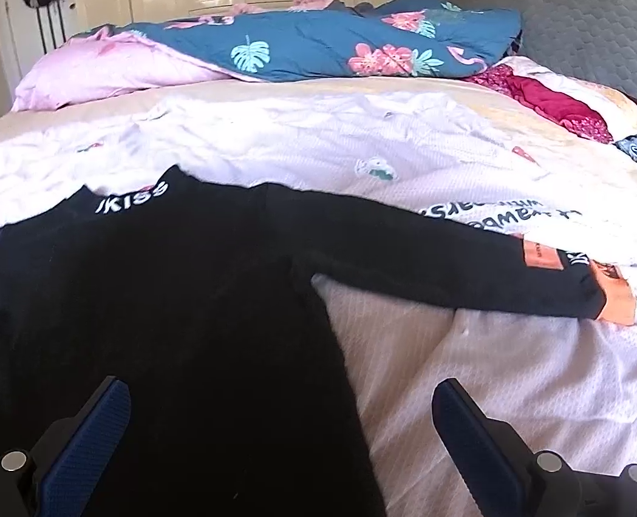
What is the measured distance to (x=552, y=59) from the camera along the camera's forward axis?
106.7 cm

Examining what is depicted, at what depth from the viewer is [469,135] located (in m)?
0.553

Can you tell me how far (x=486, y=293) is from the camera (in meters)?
0.287

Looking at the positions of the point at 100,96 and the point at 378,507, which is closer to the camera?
the point at 378,507

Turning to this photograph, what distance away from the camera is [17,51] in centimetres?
209.2

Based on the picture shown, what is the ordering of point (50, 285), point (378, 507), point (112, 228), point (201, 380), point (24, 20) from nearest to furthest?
1. point (378, 507)
2. point (201, 380)
3. point (50, 285)
4. point (112, 228)
5. point (24, 20)

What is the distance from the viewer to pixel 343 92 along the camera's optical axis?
2.721ft

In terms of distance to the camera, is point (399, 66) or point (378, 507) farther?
point (399, 66)

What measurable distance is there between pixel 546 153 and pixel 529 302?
48.5 cm

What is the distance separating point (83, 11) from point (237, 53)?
196.8 cm

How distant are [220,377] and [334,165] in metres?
0.339

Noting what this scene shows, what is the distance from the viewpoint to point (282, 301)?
0.273 m

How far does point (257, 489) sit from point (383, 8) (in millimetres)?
1685

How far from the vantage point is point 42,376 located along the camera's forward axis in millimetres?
207

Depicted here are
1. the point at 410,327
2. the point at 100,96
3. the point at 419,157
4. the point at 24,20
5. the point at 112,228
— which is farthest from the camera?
the point at 24,20

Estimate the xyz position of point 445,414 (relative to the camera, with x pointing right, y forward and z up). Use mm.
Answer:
(41, 104, -48)

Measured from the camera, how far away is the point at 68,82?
92.6cm

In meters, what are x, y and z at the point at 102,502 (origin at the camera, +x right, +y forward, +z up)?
(-0.114, 0.144, -0.132)

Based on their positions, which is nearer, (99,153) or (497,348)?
(497,348)

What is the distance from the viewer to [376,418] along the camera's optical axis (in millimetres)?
195

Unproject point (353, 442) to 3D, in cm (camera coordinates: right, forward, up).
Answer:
(2.0, 17.8, -9.6)

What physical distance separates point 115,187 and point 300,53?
0.702m

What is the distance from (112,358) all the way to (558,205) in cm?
52.3
